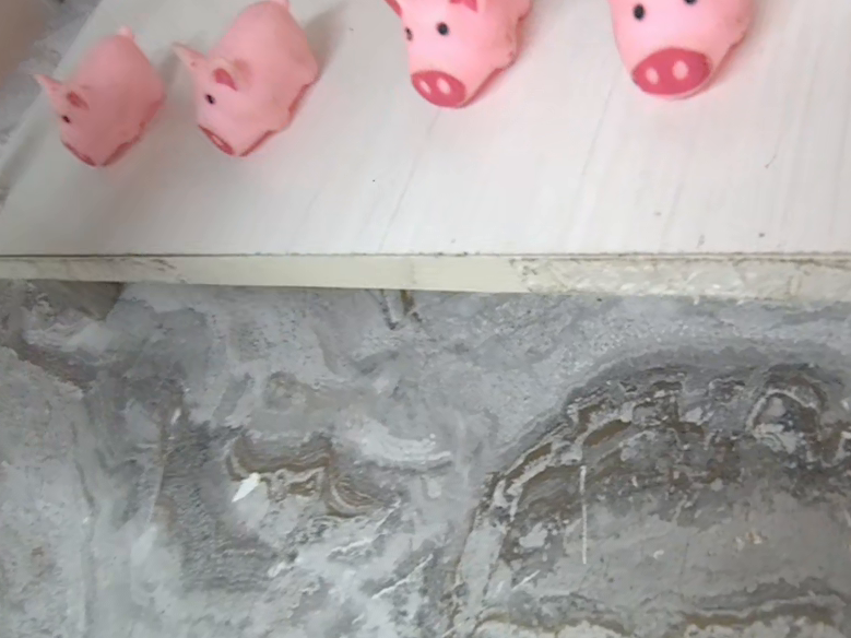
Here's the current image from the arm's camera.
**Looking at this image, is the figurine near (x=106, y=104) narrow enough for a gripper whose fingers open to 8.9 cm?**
yes

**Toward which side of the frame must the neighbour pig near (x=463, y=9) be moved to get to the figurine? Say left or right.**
left

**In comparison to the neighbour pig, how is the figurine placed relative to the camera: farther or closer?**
farther

